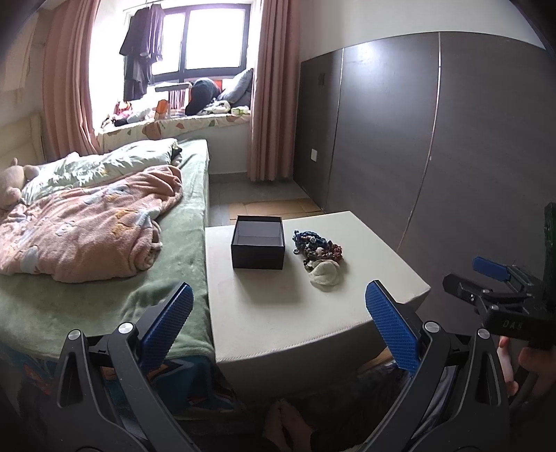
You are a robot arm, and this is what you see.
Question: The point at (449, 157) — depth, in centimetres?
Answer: 56.6 cm.

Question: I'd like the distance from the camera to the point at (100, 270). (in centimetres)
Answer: 32.7 cm.

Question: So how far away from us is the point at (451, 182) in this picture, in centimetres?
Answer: 57.8 cm.

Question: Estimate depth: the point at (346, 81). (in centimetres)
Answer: 107.4 cm.

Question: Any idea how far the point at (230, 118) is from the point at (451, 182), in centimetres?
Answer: 176.0 cm.

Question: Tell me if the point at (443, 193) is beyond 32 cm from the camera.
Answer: Yes.

